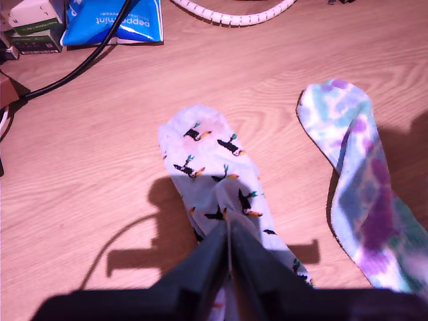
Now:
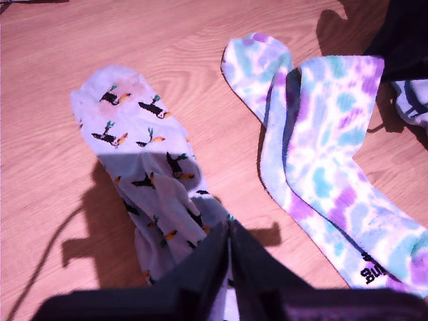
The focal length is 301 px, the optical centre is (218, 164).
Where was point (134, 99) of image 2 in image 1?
[214, 136]
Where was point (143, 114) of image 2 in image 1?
[220, 150]
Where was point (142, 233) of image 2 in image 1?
hidden
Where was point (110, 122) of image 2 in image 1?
[191, 155]
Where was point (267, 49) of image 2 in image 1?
[346, 96]
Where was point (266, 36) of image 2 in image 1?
[345, 83]
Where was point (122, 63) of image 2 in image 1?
[204, 102]
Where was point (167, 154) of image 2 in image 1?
[239, 190]
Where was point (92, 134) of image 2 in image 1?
[174, 165]
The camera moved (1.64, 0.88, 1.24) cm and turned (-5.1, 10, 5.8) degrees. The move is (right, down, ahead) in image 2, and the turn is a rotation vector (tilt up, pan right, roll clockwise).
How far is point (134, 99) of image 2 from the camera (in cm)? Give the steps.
Match in image 1: (214, 136)
Lens distortion: small
With the camera's turn undone = (214, 136) rotated by (5.1, -10, -5.8) degrees = (156, 111)
Disparity in x = 156 - 134 = 22 px
Pixels from centre = 156 - 218 = -62 px
Depth = (focal length * move right - pixels from centre * move ahead) / disparity = (301 * 1.64 - (-62) * 1.24) / 22 = (493.64 - (-76.88)) / 22 = 570.52 / 22 = 25.9 cm
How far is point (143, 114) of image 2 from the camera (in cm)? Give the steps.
Match in image 1: (220, 150)
Lens distortion: small
With the camera's turn undone = (220, 150) rotated by (5.1, -10, -5.8) degrees = (164, 125)
Disparity in x = 164 - 143 = 21 px
Pixels from centre = 164 - 218 = -54 px
Depth = (focal length * move right - pixels from centre * move ahead) / disparity = (301 * 1.64 - (-54) * 1.24) / 21 = (493.64 - (-66.96)) / 21 = 560.6 / 21 = 26.7 cm
